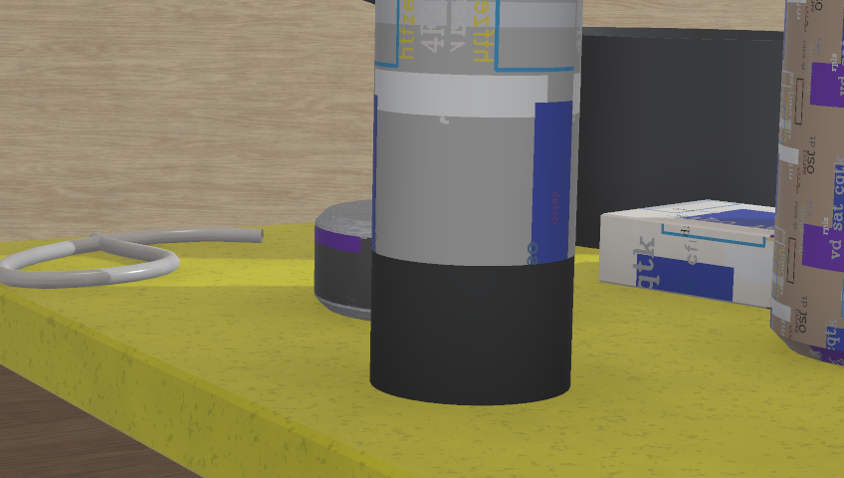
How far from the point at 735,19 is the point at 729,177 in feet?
10.329

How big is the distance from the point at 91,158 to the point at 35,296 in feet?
10.877

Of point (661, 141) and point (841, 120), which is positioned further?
point (661, 141)

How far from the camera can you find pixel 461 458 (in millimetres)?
459

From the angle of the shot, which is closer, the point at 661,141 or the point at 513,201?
the point at 513,201

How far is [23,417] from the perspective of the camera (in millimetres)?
3351

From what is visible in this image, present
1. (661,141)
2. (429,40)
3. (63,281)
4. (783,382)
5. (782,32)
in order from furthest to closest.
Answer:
(782,32)
(661,141)
(63,281)
(783,382)
(429,40)

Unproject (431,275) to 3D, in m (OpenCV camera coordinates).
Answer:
(0.003, 0.010, 0.513)

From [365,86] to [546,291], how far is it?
11.164 feet

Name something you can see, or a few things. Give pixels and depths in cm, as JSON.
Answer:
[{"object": "box", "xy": [692, 250], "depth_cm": 69.7}]

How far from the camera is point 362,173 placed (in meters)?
3.929

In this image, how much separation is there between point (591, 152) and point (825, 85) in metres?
0.250

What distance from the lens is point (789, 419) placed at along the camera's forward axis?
507mm

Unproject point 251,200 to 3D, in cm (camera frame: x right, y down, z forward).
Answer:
(-36.9, -8.3, 394.1)

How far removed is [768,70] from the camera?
2.596ft

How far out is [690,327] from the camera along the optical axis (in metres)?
0.639

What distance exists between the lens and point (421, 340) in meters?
0.517

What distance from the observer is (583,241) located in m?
0.823
